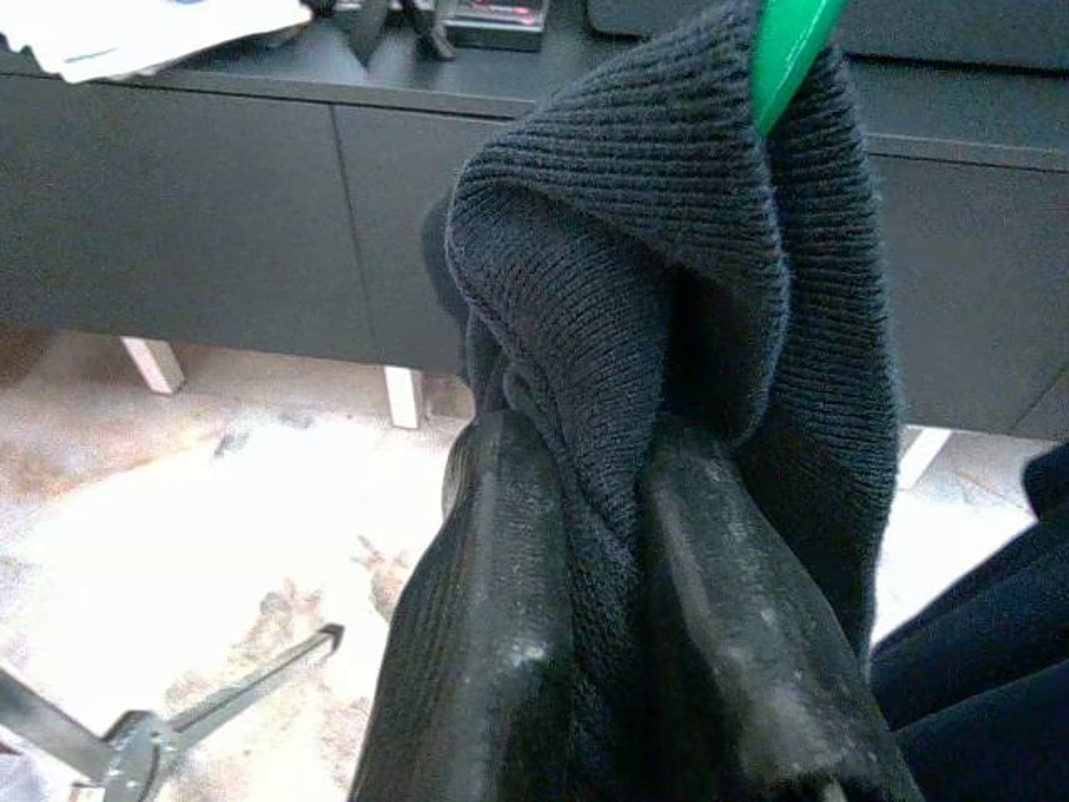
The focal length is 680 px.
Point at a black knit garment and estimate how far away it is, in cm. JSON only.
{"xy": [655, 258], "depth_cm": 7.4}
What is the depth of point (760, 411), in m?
0.08
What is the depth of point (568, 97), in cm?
6.8
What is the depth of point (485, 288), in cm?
7.7
